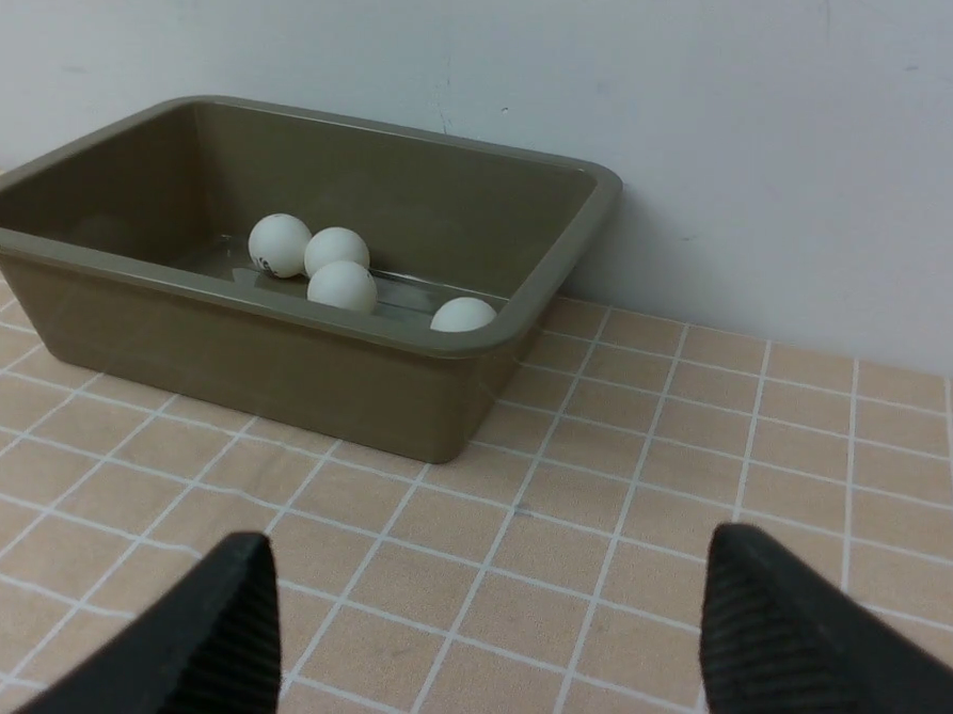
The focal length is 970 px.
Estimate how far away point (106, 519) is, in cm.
43.0
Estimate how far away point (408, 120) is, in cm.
61.0
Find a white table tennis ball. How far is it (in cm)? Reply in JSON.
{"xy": [276, 246], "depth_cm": 60.0}
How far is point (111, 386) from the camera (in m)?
0.515
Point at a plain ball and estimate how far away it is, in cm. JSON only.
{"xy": [334, 246], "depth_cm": 58.7}
